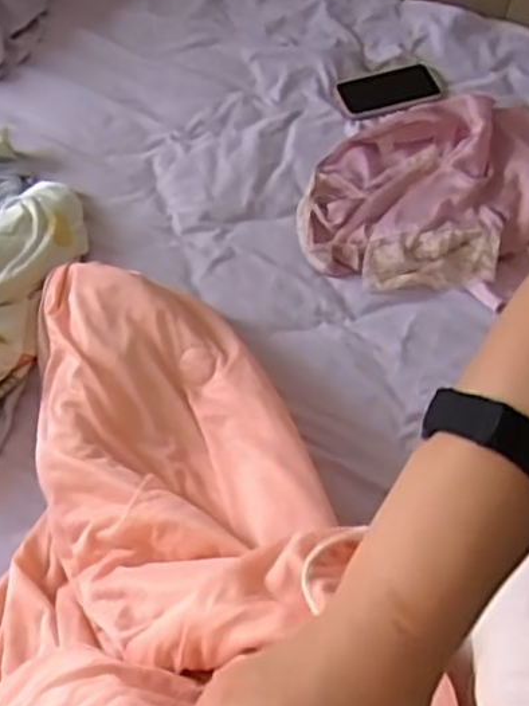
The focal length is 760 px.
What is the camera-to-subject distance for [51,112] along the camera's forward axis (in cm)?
110.3

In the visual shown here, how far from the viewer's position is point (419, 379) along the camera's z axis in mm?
919

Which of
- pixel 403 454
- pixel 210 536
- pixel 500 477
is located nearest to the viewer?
pixel 500 477

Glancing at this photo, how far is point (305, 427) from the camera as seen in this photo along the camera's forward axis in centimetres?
88.8

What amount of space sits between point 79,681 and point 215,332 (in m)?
0.410

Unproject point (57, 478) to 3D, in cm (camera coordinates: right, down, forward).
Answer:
(-21.3, 12.7, 75.6)

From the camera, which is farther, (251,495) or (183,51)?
(183,51)

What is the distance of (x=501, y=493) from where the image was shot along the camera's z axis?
337mm

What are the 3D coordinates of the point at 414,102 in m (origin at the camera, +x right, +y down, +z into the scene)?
(0.213, -0.369, 1.137)

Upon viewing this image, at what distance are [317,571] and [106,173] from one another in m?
0.709

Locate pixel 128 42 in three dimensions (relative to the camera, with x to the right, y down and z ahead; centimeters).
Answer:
(-22.2, -50.3, 118.2)

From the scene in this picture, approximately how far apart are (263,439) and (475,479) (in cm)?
43.0

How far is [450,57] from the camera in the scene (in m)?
1.197

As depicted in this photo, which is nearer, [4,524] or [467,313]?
[4,524]

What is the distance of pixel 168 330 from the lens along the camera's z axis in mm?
840

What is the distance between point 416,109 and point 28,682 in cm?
90.3

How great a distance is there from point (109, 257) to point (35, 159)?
0.706 feet

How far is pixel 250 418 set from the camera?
2.550ft

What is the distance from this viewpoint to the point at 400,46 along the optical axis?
121.3 cm

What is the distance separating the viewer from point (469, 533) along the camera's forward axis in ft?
1.089

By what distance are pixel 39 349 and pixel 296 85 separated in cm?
57.6

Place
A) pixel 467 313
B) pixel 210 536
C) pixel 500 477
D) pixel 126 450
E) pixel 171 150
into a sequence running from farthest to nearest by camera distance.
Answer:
1. pixel 171 150
2. pixel 467 313
3. pixel 126 450
4. pixel 210 536
5. pixel 500 477

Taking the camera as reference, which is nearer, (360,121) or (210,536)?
(210,536)
